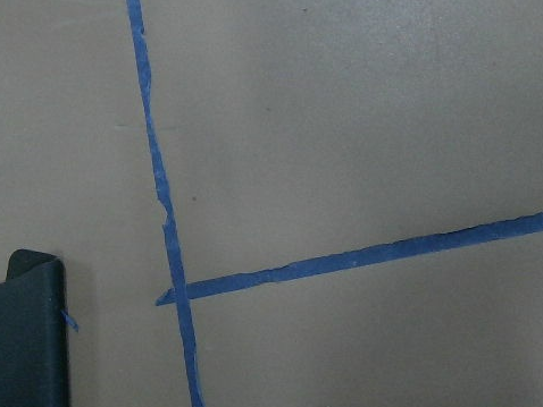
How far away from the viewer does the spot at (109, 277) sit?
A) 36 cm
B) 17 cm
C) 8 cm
A
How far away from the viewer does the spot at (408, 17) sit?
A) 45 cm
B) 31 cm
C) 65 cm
B
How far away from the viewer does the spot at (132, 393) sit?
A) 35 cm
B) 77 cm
A
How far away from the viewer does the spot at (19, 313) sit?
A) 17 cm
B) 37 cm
B
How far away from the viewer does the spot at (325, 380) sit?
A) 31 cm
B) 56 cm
A
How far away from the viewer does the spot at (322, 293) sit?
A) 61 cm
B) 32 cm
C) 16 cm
B
